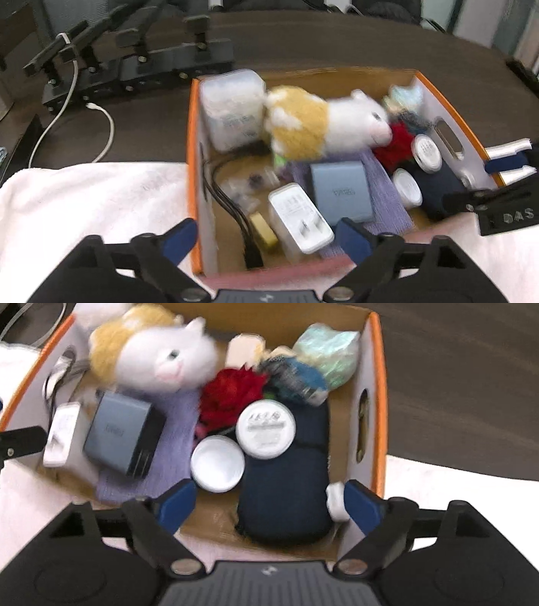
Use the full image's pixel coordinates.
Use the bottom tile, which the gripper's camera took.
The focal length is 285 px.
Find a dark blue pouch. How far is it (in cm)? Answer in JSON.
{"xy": [289, 485], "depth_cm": 19.5}
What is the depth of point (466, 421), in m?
0.268
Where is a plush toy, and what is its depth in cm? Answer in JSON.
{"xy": [163, 359], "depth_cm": 18.9}
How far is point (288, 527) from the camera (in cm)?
17.9
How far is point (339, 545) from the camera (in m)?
0.185
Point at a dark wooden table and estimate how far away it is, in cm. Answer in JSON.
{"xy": [461, 354], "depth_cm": 32.4}
